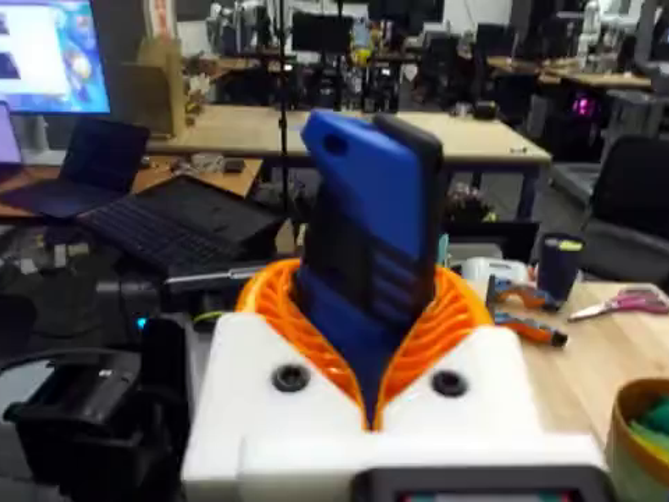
How far does the camera sit from the olive bucket at [634, 453], in m? No need to be exact. Digits only.
0.5
How far does the camera sit from point [57, 268], in m? No need to be exact. Digits only.
2.4
How far does the camera sit from point [67, 180], in m? No need to be exact. Digits only.
1.7
How far does the camera sit from point [572, 251], in m? No need to be exact. Digits only.
0.8
How far does the camera sit from point [634, 63], in m? No need to be exact. Digits only.
3.6
